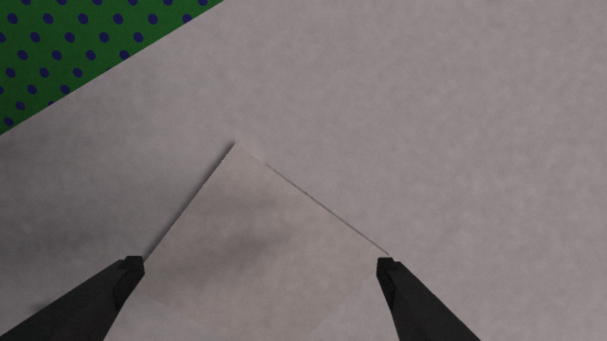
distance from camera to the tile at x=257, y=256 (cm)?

Roughly 16.8 centimeters from the viewpoint.

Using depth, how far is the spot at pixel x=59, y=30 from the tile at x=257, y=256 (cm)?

My estimate is 13.4 centimeters.

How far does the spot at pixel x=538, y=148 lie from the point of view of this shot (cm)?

Depth: 15.7 centimeters.

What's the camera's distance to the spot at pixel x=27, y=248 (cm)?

That's 16.6 centimeters.

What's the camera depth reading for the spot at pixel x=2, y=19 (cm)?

Close to 13.1 centimeters.

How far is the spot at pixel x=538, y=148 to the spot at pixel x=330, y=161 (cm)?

The distance is about 10.2 centimeters.

